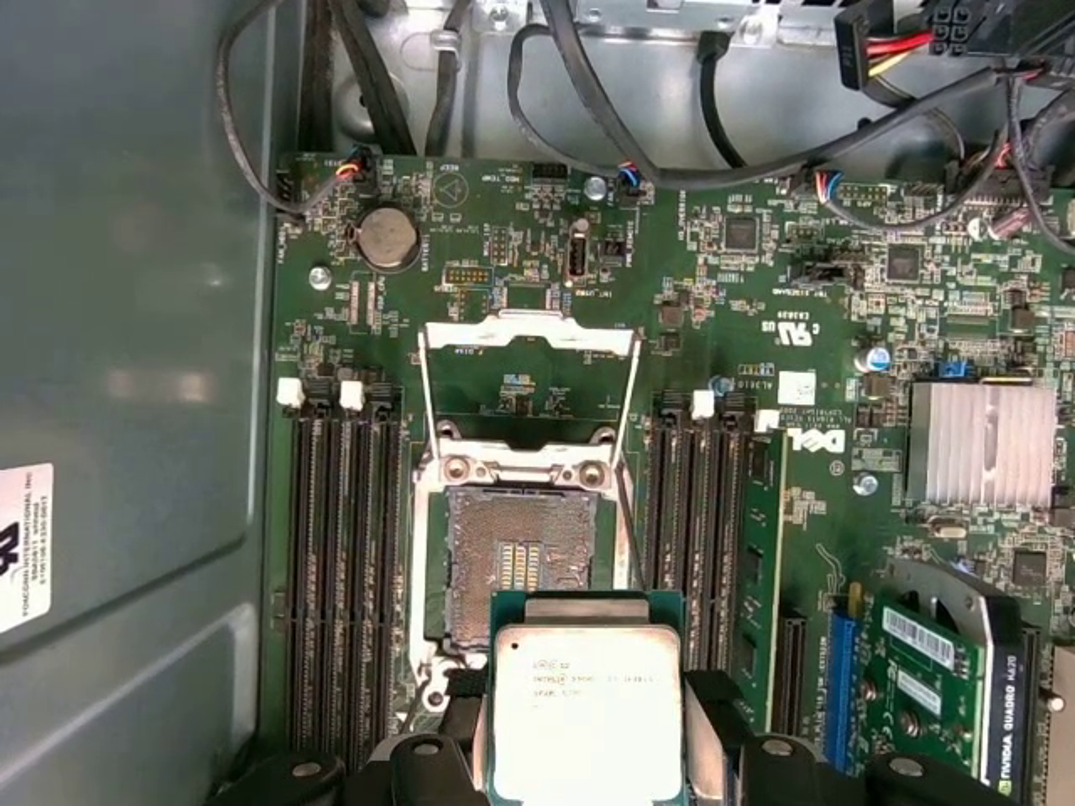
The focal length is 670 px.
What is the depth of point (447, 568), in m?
0.229
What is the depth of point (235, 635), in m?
0.226
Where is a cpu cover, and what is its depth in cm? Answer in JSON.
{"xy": [529, 331], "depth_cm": 22.6}
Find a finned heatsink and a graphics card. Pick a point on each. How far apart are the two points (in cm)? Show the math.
Finned heatsink: at (981, 447), depth: about 22.1 cm
Graphics card: at (941, 689), depth: about 17.6 cm
Difference in the image plane: about 7.5 cm
Depth difference = 22.1 - 17.6 = 4.5 cm
Distance = sqrt(difference in the image plane^2 + depth difference^2) = sqrt(7.5^2 + 4.5^2) = 8.7 cm
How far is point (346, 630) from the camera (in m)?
0.231
